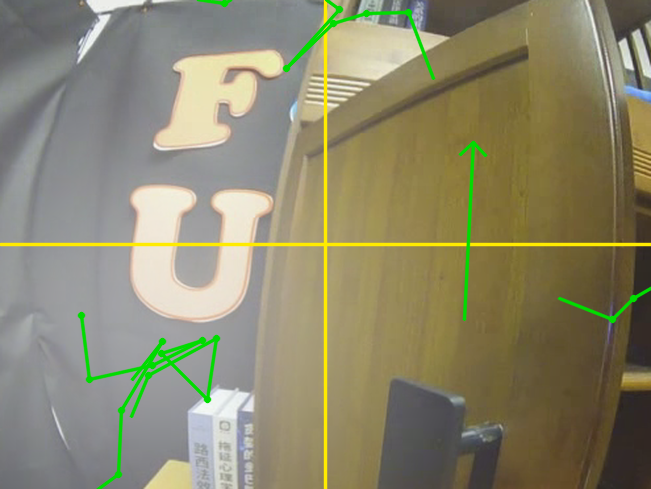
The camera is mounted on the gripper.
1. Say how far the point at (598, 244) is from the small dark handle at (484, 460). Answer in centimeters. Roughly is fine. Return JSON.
{"answer_cm": 9}
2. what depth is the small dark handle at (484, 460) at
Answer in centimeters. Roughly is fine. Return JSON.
{"answer_cm": 12}
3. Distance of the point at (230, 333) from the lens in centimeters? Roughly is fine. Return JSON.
{"answer_cm": 85}
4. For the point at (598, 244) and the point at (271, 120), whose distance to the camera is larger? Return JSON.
{"answer": "point at (271, 120)"}
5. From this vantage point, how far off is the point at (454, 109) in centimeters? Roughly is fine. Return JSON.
{"answer_cm": 18}
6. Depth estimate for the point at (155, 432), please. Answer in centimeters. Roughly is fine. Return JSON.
{"answer_cm": 85}
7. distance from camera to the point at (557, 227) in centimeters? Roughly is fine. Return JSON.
{"answer_cm": 12}
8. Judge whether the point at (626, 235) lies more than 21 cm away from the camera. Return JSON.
{"answer": false}
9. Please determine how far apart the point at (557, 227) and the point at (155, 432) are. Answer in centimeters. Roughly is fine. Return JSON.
{"answer_cm": 101}
